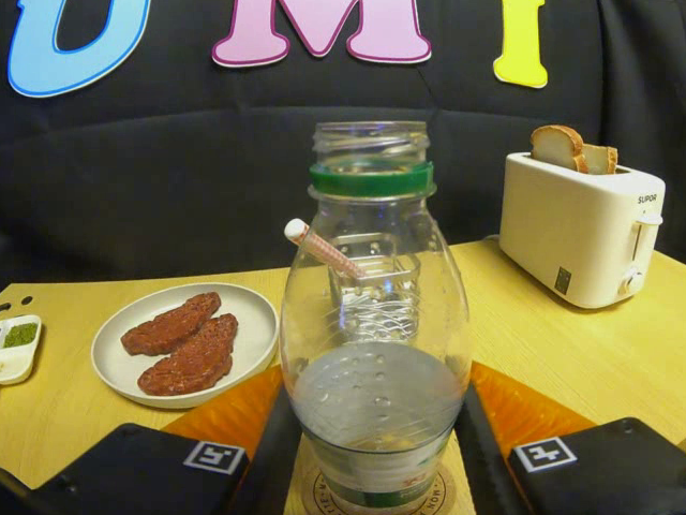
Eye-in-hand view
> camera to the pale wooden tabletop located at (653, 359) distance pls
Depth: 223 mm.
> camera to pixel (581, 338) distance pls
Depth: 283 mm.
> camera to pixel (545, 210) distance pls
Depth: 350 mm.
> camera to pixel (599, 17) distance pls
Depth: 550 mm.
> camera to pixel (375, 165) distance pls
Depth: 83 mm.
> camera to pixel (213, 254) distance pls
Depth: 526 mm.
